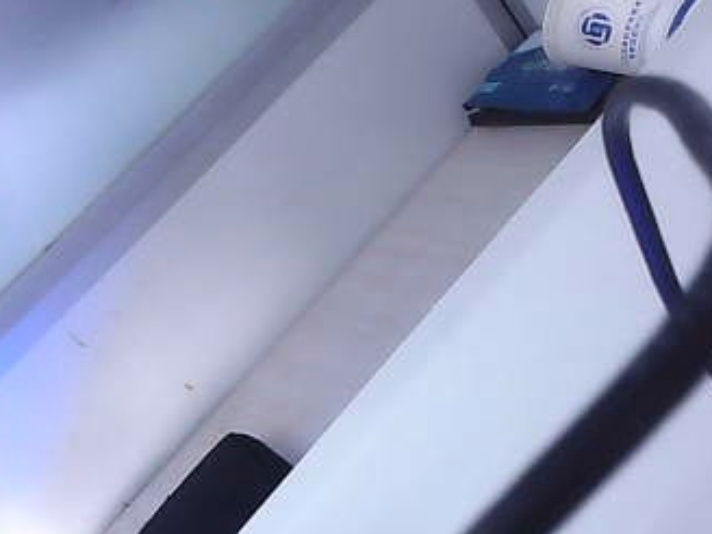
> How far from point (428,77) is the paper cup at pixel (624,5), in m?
0.181 metres
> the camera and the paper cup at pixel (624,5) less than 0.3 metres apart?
no
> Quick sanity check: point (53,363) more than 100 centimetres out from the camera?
no
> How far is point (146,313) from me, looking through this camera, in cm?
65.2 centimetres
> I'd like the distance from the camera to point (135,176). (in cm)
65.2 centimetres
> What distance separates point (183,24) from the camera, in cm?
66.7 centimetres
